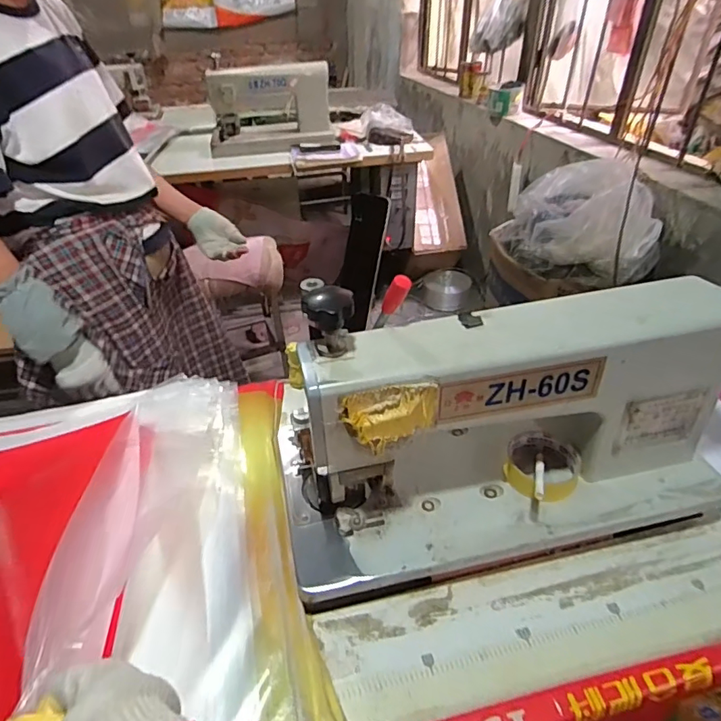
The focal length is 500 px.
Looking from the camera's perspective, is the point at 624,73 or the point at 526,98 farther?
the point at 526,98

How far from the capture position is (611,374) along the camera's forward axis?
19.62 inches

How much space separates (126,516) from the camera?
55.1 cm

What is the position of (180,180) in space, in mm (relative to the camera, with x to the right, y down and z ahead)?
(-721, -720, 1938)

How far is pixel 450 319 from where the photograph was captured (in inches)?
20.20

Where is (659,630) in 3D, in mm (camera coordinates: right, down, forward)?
(292, 263, 508)

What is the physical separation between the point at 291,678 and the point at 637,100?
1.77 metres

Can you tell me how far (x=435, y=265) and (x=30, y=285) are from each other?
75.42 inches

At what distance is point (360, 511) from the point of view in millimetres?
559

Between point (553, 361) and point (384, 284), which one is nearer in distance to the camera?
point (553, 361)

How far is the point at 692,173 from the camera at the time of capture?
139.7 centimetres

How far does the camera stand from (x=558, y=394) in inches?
19.75

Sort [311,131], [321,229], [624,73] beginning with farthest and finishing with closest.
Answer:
1. [321,229]
2. [311,131]
3. [624,73]

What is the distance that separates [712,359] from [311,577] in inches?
18.18

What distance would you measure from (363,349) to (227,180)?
5.937 feet

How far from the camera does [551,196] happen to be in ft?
4.76

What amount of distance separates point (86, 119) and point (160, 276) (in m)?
0.29

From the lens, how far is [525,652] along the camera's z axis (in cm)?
49.7

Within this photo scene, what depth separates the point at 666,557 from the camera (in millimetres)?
582

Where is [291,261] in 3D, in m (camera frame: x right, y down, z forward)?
(-0.330, -0.471, 2.339)

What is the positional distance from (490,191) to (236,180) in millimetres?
1142

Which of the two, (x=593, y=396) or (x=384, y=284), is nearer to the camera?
(x=593, y=396)

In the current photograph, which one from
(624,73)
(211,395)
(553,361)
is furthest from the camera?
(624,73)
